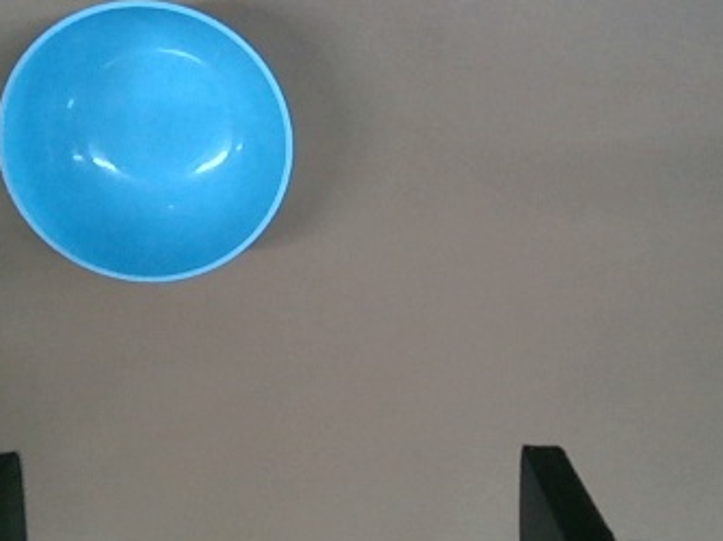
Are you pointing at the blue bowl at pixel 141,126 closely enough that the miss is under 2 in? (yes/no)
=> No
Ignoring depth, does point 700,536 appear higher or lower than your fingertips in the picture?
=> Lower
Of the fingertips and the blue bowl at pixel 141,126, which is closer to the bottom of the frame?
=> The fingertips
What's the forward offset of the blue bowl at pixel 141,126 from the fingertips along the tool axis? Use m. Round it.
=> 0.27
